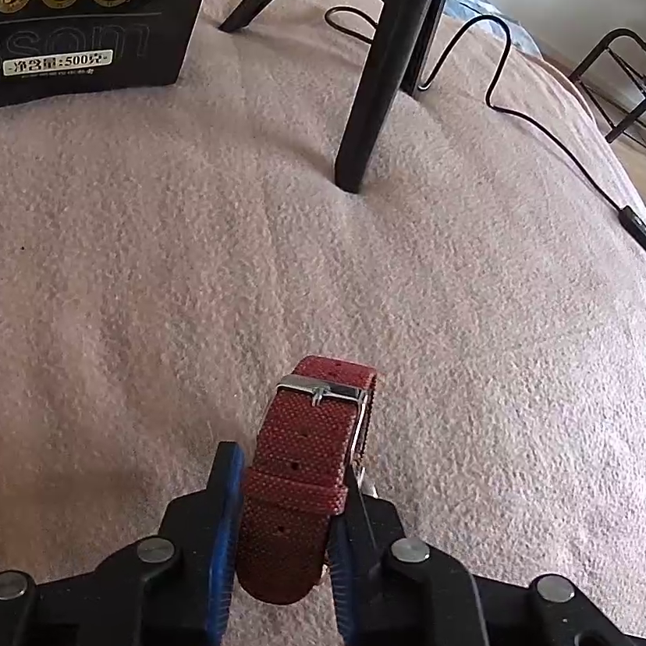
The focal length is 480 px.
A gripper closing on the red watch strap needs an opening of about 2.0 cm.
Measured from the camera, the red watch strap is 9.8 cm away.
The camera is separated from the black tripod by 17.5 cm.
